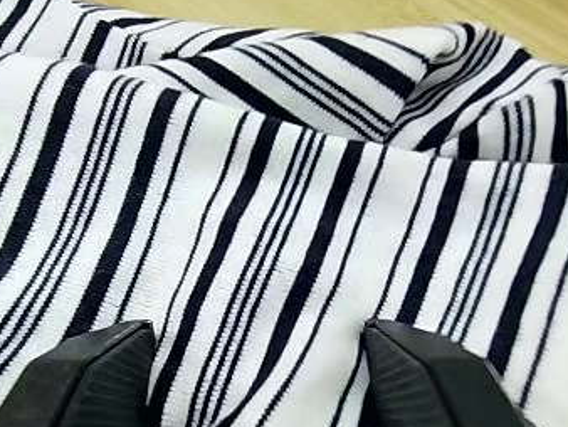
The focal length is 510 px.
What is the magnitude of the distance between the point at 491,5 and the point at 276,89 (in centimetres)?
10.8

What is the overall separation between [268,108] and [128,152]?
0.111 ft

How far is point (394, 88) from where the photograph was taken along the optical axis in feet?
0.412

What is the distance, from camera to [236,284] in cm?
10.0

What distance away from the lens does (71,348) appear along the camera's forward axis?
0.241ft

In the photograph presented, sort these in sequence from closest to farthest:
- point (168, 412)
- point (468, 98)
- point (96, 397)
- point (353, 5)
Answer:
point (96, 397) → point (168, 412) → point (468, 98) → point (353, 5)

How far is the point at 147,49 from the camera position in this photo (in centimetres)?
14.9

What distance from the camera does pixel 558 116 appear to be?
0.364ft

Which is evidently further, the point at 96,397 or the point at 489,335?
the point at 489,335

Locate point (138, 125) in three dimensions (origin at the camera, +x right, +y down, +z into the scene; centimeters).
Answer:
(-3.4, -2.0, 12.2)

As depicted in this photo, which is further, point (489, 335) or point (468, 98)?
point (468, 98)

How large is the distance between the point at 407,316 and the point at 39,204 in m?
0.083

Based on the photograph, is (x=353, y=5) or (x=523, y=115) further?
(x=353, y=5)

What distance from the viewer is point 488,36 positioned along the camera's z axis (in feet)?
0.478

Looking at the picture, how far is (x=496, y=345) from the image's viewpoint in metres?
0.090

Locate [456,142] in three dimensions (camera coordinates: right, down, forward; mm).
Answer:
(37, -15, 116)

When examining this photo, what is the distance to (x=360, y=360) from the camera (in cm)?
9.2

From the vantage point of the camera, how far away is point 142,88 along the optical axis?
0.413 ft

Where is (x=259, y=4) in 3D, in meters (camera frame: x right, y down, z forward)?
(-0.009, -0.070, 0.189)

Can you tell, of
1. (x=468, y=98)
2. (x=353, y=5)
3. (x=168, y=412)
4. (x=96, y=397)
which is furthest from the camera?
(x=353, y=5)

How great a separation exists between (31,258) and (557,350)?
0.342 feet

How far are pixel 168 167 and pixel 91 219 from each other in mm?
21

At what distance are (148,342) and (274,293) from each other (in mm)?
26
